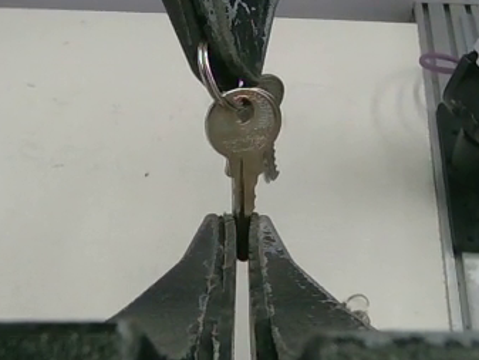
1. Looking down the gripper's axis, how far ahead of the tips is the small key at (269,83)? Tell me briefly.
0.9 inches in the pointing direction.
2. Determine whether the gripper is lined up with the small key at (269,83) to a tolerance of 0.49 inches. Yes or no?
no
